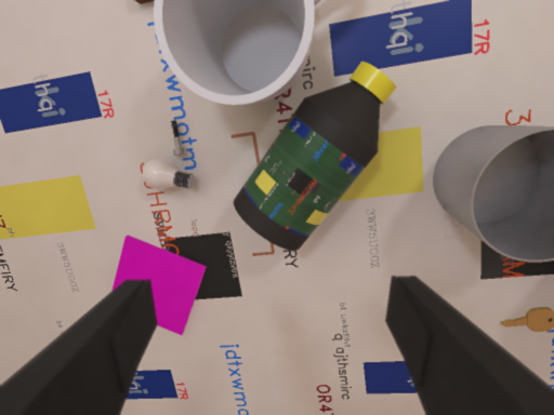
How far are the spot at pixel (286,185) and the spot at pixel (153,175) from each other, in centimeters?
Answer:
Roughly 12.1 cm.
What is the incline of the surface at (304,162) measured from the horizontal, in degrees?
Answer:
Roughly 11 degrees.
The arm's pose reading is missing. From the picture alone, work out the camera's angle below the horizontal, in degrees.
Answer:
Roughly 73 degrees.
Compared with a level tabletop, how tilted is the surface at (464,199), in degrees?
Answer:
Roughly 90 degrees.
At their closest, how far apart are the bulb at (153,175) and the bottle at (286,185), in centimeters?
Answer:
Roughly 4.5 cm.
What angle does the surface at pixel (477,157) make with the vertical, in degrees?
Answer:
Roughly 0 degrees.
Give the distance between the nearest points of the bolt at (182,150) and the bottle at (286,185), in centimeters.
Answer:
Roughly 6.2 cm.
